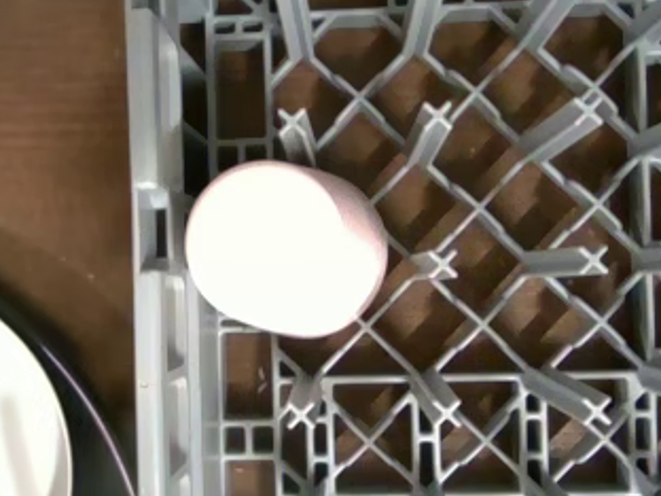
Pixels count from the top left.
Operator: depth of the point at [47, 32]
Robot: That's 36cm.
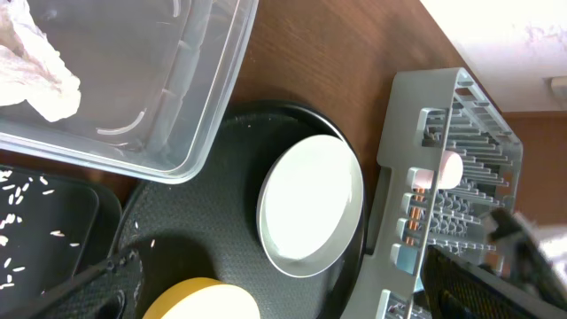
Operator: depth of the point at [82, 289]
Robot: That's 7cm.
